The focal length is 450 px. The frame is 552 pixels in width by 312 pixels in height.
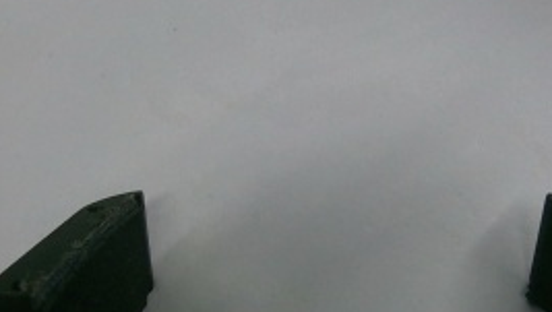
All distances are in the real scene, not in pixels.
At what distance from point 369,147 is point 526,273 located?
0.049 meters

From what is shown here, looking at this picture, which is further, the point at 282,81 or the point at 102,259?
the point at 282,81

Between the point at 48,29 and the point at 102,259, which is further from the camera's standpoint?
the point at 48,29

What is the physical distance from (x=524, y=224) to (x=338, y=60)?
0.223ft

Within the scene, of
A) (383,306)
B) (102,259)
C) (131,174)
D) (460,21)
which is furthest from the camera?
(460,21)

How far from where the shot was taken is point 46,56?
140mm

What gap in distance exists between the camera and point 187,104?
0.422ft

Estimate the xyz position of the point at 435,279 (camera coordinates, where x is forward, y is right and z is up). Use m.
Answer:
(0.101, 0.037, -0.029)

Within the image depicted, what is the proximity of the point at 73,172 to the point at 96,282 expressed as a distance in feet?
0.194

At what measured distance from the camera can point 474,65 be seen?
0.431 ft

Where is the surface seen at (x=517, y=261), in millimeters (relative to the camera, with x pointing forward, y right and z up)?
(102, 57, -25)

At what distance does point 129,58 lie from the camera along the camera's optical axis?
138 mm

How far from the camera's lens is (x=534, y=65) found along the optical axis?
13.0cm

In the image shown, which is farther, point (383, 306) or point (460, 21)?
point (460, 21)

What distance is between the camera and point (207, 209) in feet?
0.369

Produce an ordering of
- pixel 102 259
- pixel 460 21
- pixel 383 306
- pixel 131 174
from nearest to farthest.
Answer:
pixel 102 259, pixel 383 306, pixel 131 174, pixel 460 21

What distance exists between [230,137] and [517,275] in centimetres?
7.9

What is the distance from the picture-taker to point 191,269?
0.345 feet

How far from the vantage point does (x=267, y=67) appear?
0.440ft

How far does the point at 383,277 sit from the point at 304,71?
0.064 metres

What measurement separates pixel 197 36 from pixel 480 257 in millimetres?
102

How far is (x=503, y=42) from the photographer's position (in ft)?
0.443

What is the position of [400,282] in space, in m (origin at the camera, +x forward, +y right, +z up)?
(0.101, 0.029, -0.029)
